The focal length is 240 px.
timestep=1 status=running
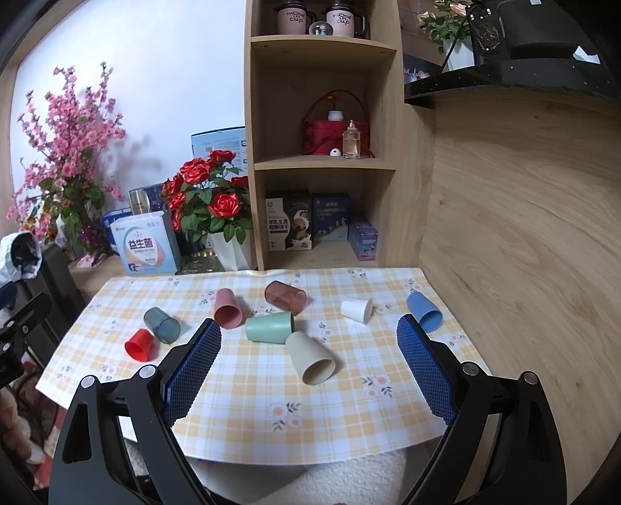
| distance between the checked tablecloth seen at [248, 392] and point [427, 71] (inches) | 36.1 |
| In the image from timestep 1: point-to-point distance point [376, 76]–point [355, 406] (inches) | 38.4 |
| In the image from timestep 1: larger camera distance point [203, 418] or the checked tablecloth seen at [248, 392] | checked tablecloth seen at [248, 392] |
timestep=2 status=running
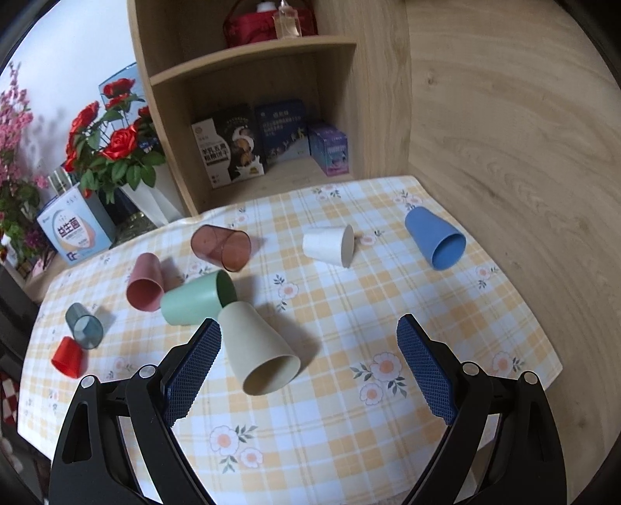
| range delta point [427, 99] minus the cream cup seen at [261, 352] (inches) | 6.3 |
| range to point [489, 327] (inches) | 10.4 |
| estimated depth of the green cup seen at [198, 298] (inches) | 11.5 |
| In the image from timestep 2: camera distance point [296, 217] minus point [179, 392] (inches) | 16.8 |
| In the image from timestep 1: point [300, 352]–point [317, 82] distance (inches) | 37.6 |
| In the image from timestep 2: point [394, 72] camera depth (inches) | 15.1 |
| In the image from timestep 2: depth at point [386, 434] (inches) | 7.9 |
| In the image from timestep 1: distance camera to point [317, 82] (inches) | 30.8 |
